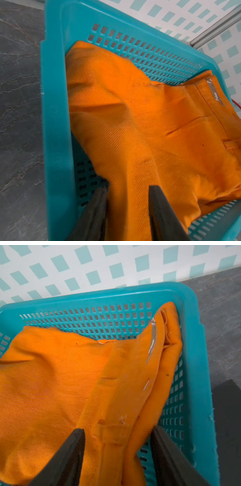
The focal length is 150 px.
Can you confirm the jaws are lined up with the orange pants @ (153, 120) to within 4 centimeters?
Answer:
no
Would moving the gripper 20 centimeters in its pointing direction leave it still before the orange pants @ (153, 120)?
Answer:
no
